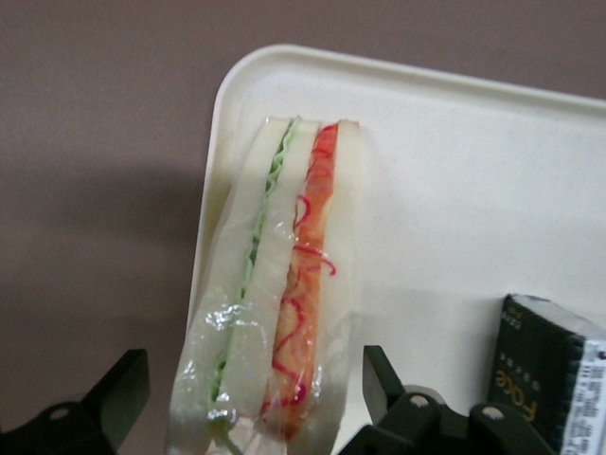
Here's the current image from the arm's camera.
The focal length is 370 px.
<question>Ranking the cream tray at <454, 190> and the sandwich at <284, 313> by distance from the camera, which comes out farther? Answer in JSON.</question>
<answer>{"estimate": "cream tray"}</answer>
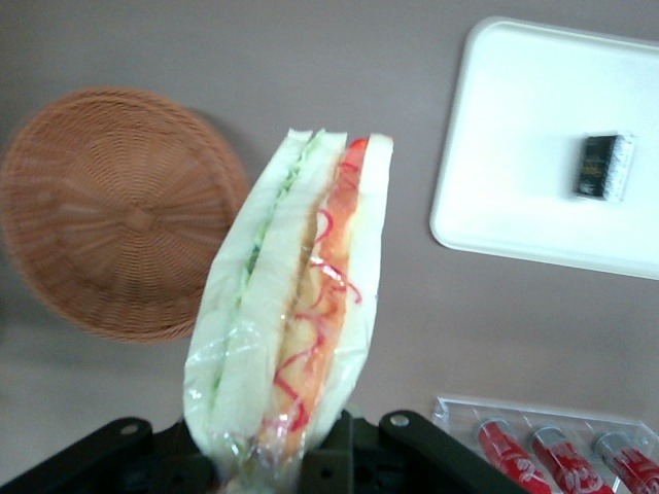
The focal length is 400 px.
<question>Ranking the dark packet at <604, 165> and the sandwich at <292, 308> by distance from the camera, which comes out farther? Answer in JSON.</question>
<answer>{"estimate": "dark packet"}</answer>
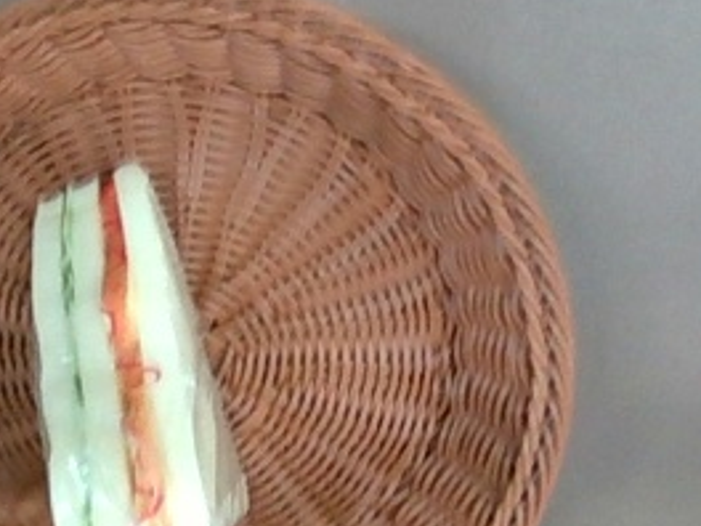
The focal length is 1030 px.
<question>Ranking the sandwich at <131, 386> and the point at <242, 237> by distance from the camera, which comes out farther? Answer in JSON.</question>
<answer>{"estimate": "point at <242, 237>"}</answer>
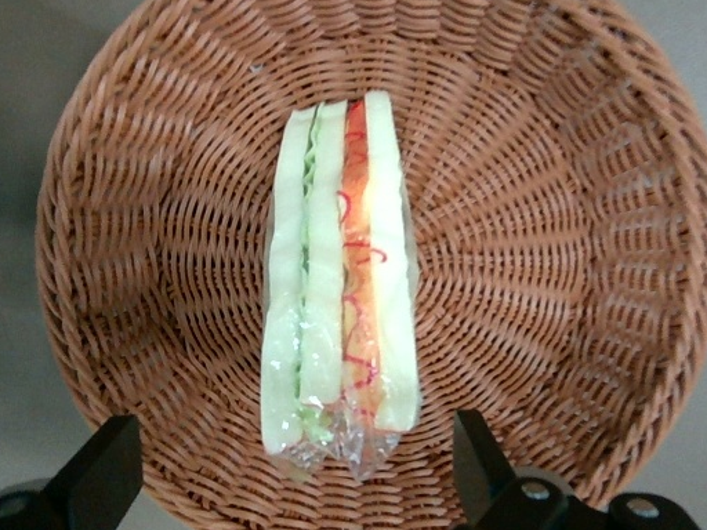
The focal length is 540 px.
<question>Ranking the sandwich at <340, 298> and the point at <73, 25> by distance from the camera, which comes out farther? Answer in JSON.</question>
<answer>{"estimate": "point at <73, 25>"}</answer>
